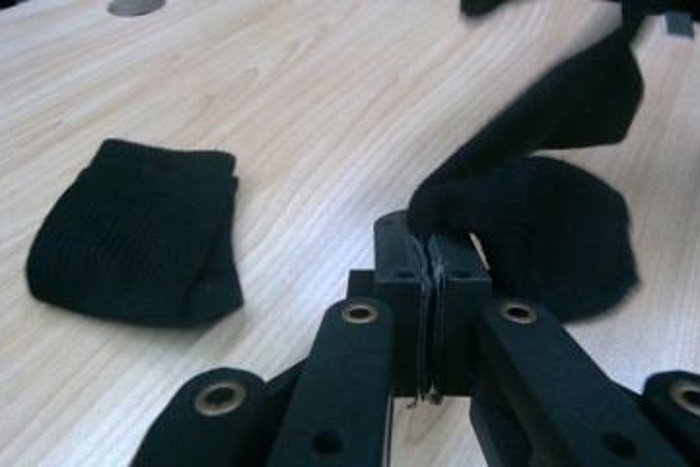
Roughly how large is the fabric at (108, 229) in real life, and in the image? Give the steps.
True size ≈ 8.0 cm
Endpoints: (44, 222), (229, 244)
Size in the image = √((229 - 44)² + (244 - 222)²) = 186 px
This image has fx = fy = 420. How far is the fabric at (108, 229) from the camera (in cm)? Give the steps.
Distance = focal length × true size / size in the image = 420 × 8.0 / 186 = 18.1 cm
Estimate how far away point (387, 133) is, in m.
0.267
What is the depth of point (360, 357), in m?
0.064
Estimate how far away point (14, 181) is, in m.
0.239
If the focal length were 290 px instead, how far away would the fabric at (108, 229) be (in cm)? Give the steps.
Distance = focal length × true size / size in the image = 290 × 8.0 / 186 = 12.5 cm
